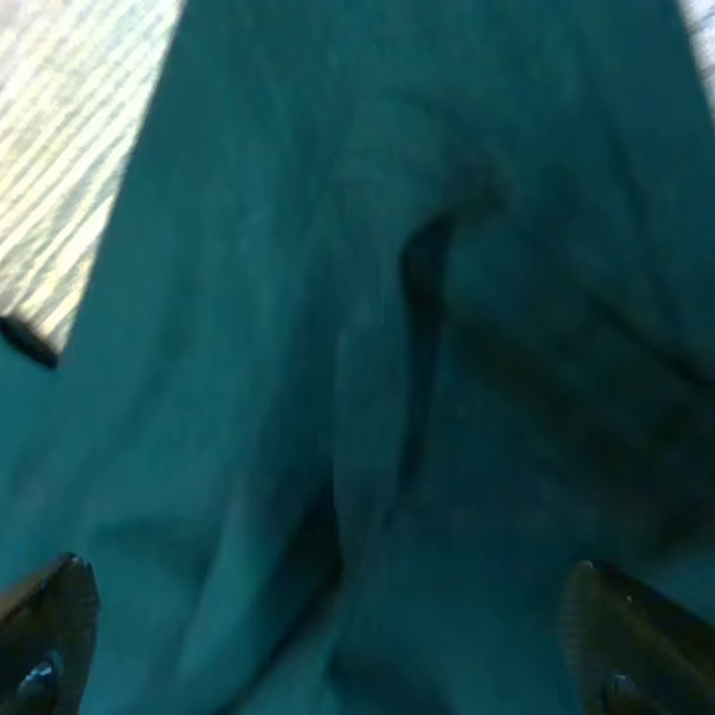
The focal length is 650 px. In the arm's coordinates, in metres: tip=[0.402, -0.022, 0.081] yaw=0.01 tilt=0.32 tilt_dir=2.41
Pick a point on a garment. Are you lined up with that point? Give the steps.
Garment: pixel (416, 388)
Where the gripper would land: (402, 424)
Gap right in the picture: about 0.003 m
Gap up in the picture: about 0.010 m
Picture right, in the arm's axes = (cos(yaw), sin(yaw)) = (cos(0.01), sin(0.01)) = (1.000, 0.010)
Picture up, in the arm's axes = (-sin(yaw), cos(yaw)) = (-0.010, 1.000)
Move = gap right * picture right + gap up * picture up = 0.003 * (1.000, 0.010) + 0.010 * (-0.010, 1.000) = (0.003, 0.010) m
Target = tip + move = (0.402, -0.022) + (0.003, 0.010) = (0.405, -0.012) m
Distance to move = sqrt(0.003^2 + 0.010^2) = 0.010 m
Lined up (within 0.02 m)? 0.010 < 0.02, so yes
